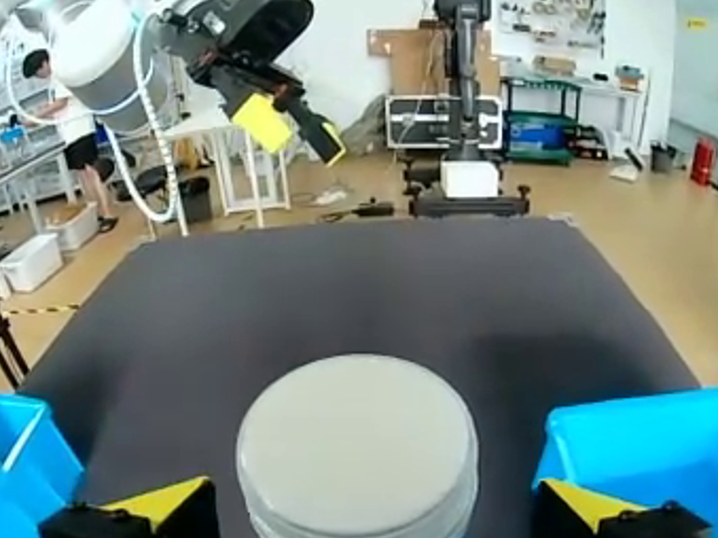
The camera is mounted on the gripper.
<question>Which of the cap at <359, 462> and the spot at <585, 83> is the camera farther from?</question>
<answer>The spot at <585, 83>.</answer>
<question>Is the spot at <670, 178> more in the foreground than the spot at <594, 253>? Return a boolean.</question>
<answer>False</answer>
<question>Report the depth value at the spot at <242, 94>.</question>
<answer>11.7 inches.</answer>
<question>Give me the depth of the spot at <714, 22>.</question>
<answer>109.7 inches.</answer>
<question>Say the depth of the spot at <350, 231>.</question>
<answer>24.5 inches.</answer>
